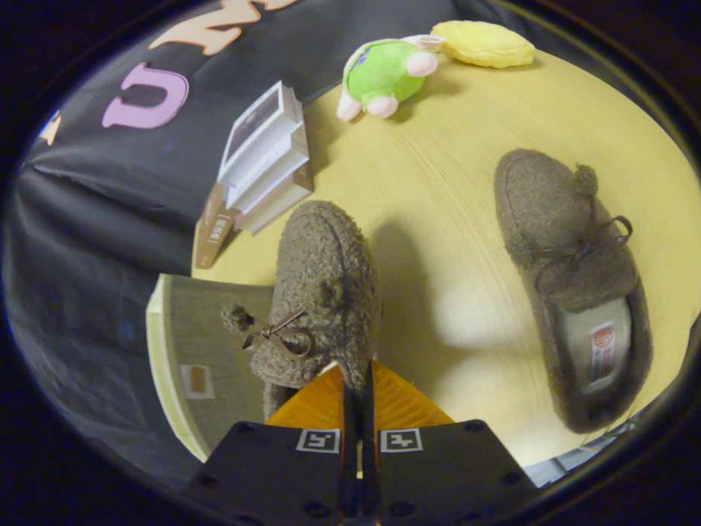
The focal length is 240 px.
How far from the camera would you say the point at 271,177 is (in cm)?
33.9

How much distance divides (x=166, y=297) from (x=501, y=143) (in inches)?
15.95

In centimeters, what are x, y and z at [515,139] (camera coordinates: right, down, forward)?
(17.6, -15.7, 18.5)

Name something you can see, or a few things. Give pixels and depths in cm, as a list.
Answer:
- box [194,344]: 20.3 cm

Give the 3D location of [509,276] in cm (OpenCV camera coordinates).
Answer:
(13.5, 1.2, 17.6)

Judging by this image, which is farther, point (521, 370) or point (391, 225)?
point (391, 225)

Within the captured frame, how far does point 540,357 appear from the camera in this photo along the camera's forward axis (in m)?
0.14

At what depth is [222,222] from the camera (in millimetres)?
436

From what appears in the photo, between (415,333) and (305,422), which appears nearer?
(305,422)

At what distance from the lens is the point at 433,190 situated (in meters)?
0.24

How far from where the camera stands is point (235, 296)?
28.0 cm

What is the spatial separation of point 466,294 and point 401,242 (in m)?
0.09

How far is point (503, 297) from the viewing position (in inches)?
6.88

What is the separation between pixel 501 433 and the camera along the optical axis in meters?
0.13

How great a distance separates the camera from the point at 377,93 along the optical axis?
240 millimetres

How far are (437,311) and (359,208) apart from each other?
171 millimetres

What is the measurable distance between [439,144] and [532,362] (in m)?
0.28
